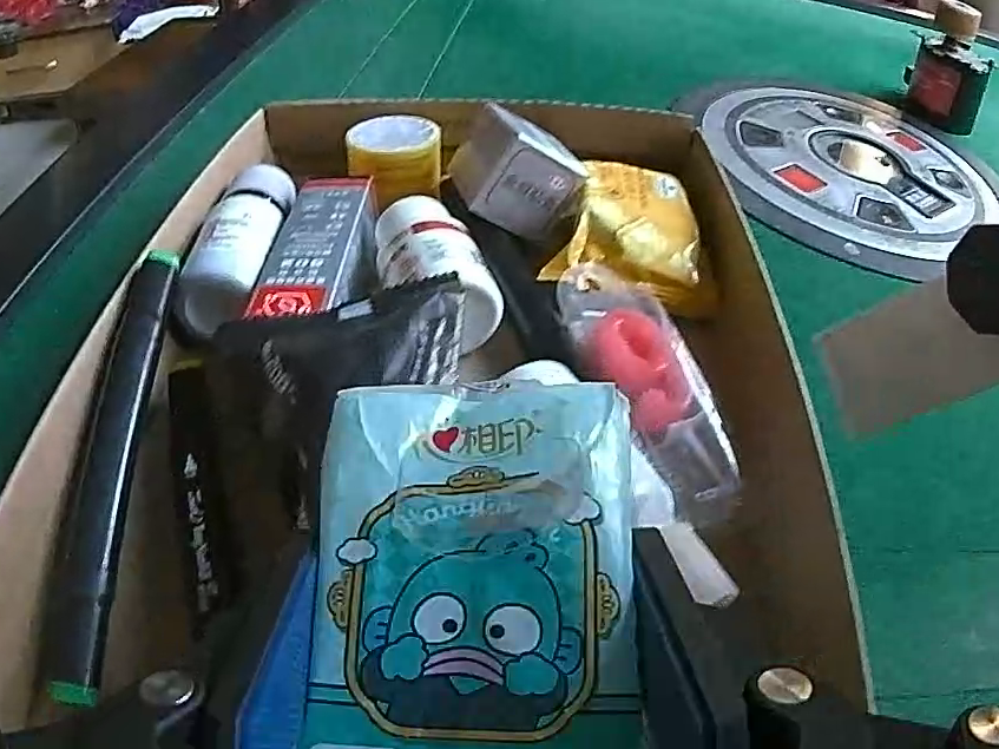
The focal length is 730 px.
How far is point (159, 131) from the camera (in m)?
0.373
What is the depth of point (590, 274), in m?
0.246
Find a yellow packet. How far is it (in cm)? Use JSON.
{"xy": [638, 237], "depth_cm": 25.3}
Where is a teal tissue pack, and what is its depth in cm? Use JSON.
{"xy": [473, 579], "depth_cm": 10.2}
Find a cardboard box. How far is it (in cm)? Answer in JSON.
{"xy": [774, 320], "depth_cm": 21.0}
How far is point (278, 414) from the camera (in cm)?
18.0
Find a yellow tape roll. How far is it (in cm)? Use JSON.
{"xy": [393, 151], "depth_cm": 28.4}
